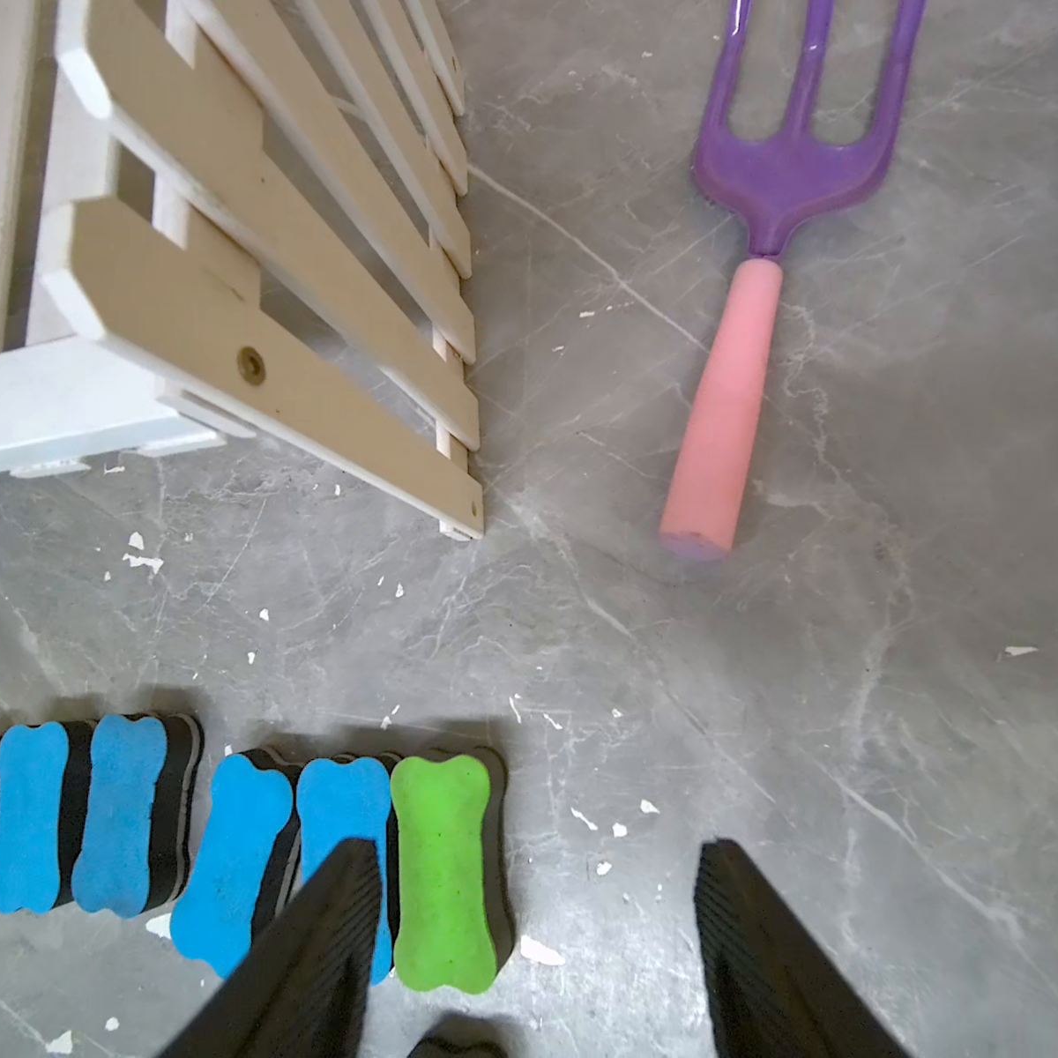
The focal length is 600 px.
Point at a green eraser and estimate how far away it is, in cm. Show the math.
Pixel: (447, 949)
Edges: (399, 877), (499, 873)
Size in the image = √((499 - 399)² + (877 - 873)²) = 100 px
Real size ≈ 3.5 cm
Depth = focal length · real size / size in the image = 600 · 3.5 / 100 = 21.0 cm
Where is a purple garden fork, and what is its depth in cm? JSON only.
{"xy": [787, 178], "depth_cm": 22.7}
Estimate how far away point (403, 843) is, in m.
0.209
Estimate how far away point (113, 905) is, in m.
0.235
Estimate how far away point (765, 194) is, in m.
0.228
